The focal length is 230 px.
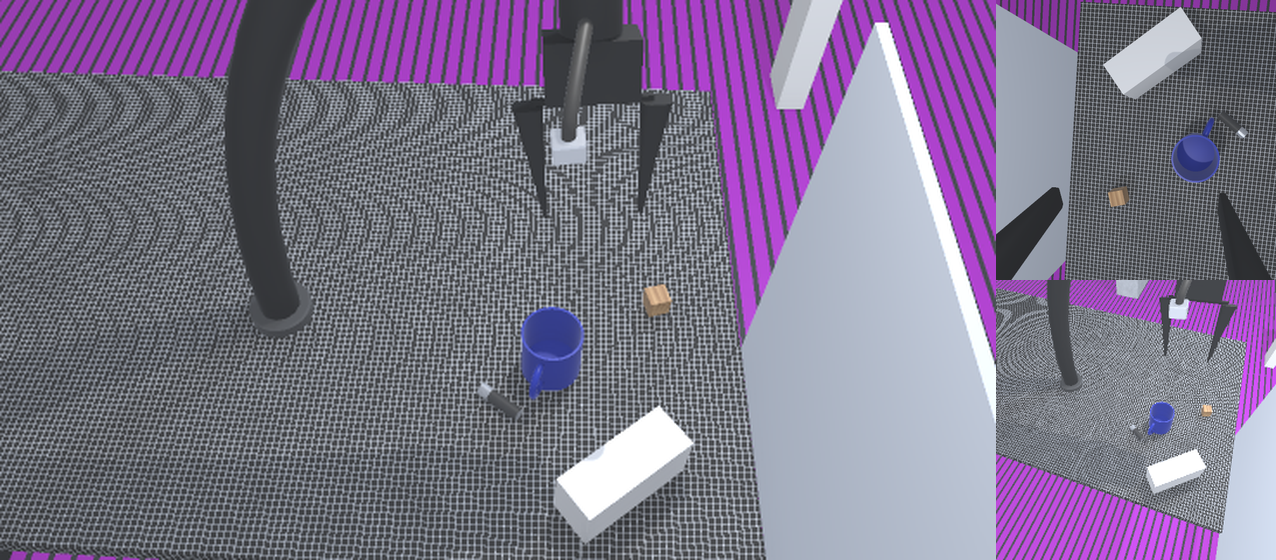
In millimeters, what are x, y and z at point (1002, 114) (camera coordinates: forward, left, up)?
(672, 335, 67)

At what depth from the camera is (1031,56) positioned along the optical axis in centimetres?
74.9

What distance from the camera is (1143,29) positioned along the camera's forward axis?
47.6cm

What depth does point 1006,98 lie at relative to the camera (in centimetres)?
67.8

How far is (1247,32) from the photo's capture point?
0.42 meters

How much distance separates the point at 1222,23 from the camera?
0.43 meters

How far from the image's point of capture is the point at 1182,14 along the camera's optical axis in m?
0.38

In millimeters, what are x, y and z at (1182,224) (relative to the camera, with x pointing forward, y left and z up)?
(483, -101, -179)

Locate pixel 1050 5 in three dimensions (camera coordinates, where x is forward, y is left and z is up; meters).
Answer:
(1.482, 0.487, 0.793)

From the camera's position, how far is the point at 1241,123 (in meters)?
0.44

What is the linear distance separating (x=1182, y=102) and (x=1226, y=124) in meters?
0.10

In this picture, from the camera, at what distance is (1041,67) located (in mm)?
792

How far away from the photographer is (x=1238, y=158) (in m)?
0.44
